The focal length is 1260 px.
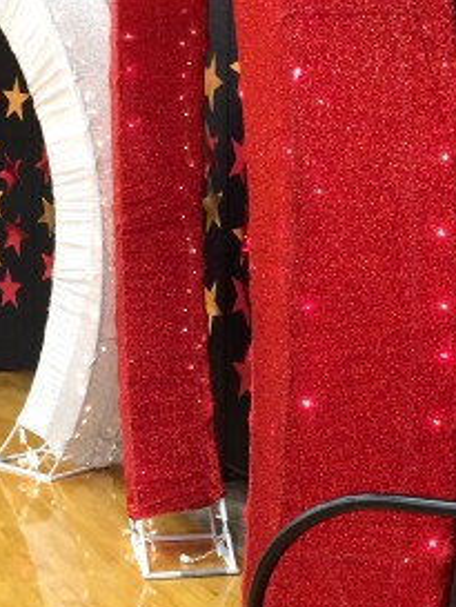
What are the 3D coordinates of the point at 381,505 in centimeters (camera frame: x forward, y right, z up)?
(158, 19, -26)

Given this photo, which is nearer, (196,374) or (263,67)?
(263,67)

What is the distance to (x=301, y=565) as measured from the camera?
2052mm

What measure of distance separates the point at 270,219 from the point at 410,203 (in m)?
0.24

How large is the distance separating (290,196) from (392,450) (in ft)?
1.44

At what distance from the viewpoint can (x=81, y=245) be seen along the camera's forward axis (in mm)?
4439

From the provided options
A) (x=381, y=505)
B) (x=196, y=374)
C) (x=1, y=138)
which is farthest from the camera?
(x=1, y=138)

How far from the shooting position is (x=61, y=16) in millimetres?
4452

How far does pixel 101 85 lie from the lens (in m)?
4.42

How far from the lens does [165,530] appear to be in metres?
4.19

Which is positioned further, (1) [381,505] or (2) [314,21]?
(2) [314,21]

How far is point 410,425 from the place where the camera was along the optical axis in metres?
2.00

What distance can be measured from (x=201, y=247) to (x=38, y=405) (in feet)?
4.20

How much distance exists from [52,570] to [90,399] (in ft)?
2.84

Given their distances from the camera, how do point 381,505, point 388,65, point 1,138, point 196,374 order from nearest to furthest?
point 381,505 < point 388,65 < point 196,374 < point 1,138

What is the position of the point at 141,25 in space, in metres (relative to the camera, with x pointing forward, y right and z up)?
(3.47, -0.24, 0.77)

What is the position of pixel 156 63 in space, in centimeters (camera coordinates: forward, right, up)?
(352, -20, 67)

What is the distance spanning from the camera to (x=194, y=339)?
12.3ft

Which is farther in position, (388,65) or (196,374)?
(196,374)

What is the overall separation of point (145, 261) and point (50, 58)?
116 centimetres

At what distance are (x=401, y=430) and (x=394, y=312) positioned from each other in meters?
0.19

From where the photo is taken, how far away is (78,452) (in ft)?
15.4

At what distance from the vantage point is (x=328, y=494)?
2.04m
